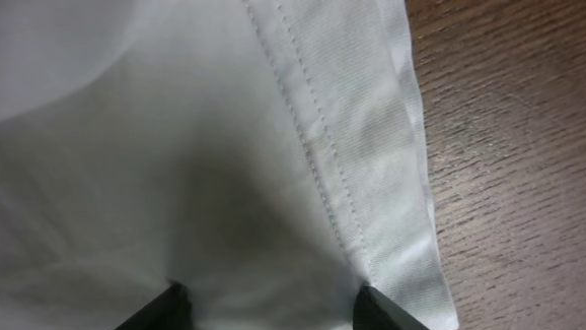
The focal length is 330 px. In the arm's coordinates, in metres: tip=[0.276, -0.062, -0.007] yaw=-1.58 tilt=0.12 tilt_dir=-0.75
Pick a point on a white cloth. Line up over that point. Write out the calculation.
White cloth: pixel (187, 135)
Going straight down, the gripper lands at: (269, 295)
Error right in the picture ≈ -0.020 m
Error up in the picture ≈ 0.048 m
Picture right, in the arm's axes = (cos(yaw), sin(yaw)) = (cos(-1.58), sin(-1.58)) = (-0.009, -1.000)
Picture up, in the arm's axes = (-sin(yaw), cos(yaw)) = (1.000, -0.009)
Move = error right × picture right + error up × picture up = -0.020 × (-0.009, -1.000) + 0.048 × (1.000, -0.009) = (0.048, 0.020) m
Goal = tip + move = (0.276, -0.062) + (0.048, 0.020) = (0.324, -0.042) m
Length of the move = √(0.048² + 0.020²) = 0.052 m
Already lined up (within 0.02 m)? 0.052 ≥ 0.02, so no
